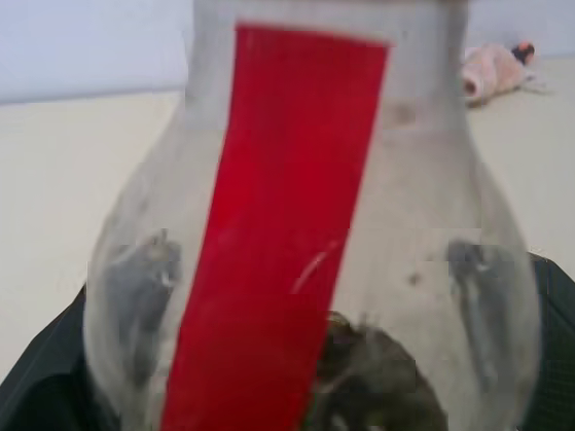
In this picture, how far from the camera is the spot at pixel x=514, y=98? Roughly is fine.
approximately 41 centimetres
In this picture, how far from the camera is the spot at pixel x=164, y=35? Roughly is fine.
approximately 43 centimetres
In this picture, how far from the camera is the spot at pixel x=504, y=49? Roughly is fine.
approximately 44 centimetres
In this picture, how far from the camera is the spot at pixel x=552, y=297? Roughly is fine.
approximately 7 centimetres
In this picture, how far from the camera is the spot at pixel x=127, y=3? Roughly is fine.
approximately 41 centimetres
